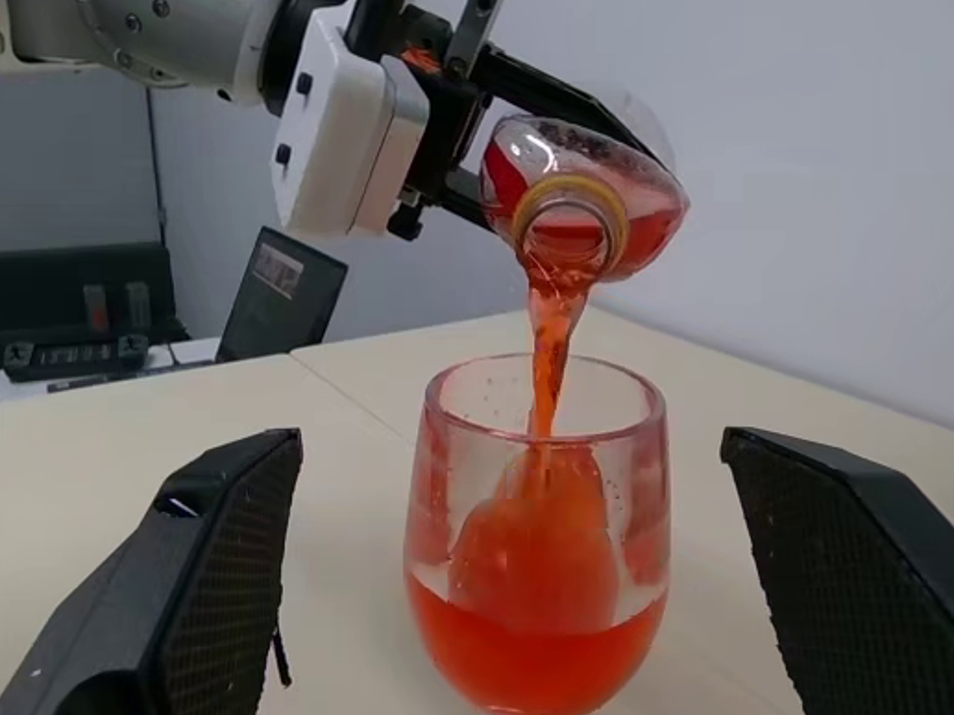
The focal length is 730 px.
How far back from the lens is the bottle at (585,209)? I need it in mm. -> 194
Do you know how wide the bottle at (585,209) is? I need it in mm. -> 58
